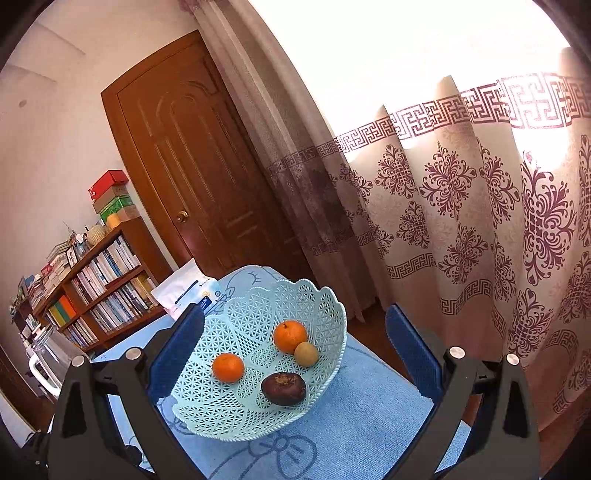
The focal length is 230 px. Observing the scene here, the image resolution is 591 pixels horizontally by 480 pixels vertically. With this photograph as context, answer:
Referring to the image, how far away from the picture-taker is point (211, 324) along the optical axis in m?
0.29

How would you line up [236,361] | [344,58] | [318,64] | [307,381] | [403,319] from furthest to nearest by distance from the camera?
[318,64], [344,58], [236,361], [307,381], [403,319]

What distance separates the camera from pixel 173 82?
3.397 feet

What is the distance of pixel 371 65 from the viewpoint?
37.9cm

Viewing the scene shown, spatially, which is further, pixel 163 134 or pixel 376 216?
pixel 163 134

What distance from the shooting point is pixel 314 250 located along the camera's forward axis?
104.1 centimetres

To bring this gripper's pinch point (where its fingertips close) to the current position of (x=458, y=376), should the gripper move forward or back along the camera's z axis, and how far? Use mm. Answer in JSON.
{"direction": "back", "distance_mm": 81}

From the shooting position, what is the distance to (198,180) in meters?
1.24

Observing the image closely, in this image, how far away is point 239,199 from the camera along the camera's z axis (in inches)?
51.79

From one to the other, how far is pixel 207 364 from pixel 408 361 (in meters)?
0.26

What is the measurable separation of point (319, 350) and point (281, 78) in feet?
2.96

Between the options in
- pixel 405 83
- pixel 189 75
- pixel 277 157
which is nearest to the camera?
pixel 405 83

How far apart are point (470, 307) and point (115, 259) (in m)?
1.67

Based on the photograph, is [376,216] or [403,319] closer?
[403,319]

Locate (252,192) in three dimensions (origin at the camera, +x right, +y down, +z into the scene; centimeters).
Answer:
(-24.5, -29.7, 131.9)

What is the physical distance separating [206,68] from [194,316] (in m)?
1.56

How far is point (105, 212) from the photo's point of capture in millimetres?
1016

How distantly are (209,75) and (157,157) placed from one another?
2.000 feet

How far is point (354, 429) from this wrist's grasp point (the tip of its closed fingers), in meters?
0.13

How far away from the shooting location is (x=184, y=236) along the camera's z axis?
130.7 centimetres

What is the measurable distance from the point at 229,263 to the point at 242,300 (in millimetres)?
1125

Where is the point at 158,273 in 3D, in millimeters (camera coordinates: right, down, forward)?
(-784, 186, 1150)

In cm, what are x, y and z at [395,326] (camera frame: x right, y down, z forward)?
(5.0, 4.1, 9.7)

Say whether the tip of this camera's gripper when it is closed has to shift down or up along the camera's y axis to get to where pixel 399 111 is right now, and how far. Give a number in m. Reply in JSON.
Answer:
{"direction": "up", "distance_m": 0.245}

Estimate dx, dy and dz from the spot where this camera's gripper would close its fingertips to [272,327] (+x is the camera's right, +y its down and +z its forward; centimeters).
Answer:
(-3.0, 8.1, 16.6)

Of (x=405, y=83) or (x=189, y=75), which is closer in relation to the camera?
(x=405, y=83)

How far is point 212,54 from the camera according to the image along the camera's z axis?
2.690 feet
